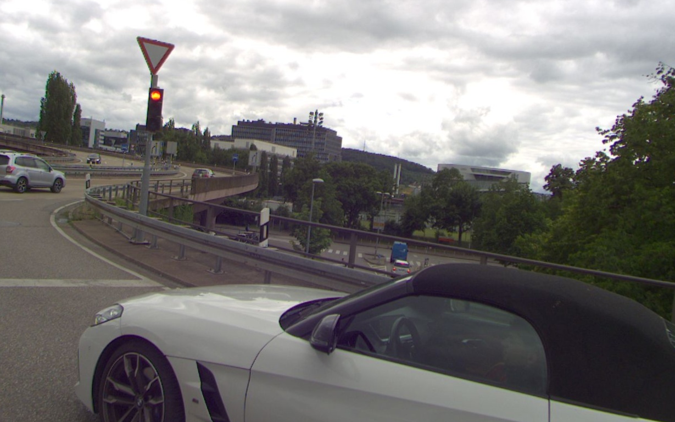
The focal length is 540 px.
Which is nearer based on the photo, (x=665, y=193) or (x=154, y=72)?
(x=154, y=72)

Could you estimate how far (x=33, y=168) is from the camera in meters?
23.7

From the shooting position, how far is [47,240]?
10.9 meters

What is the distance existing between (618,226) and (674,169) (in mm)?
5422

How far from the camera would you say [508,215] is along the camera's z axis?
54342 mm

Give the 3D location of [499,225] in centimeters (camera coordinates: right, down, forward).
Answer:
(1537, 127, 5325)

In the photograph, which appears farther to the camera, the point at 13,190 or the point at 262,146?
the point at 262,146

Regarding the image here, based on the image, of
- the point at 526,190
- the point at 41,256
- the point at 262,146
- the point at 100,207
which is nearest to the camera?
the point at 41,256

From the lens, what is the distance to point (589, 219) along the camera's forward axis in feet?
77.2

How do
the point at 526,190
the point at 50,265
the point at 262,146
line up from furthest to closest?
the point at 262,146 → the point at 526,190 → the point at 50,265

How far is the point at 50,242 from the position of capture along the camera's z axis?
35.1ft

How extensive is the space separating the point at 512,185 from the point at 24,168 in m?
50.9

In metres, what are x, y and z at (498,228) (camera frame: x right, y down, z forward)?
(15.44, 1.62, 53.71)

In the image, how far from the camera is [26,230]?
1188 cm

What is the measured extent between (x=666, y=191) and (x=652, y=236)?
3.20 m

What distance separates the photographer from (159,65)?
38.0 ft

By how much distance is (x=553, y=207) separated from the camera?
6982 cm

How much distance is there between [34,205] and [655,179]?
67.9 ft

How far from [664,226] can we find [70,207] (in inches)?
797

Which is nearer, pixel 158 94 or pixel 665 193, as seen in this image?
pixel 158 94

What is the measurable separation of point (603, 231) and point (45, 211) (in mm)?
19756

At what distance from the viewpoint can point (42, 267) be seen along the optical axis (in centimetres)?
793

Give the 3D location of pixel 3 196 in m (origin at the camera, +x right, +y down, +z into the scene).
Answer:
(-13.20, -0.53, 20.43)
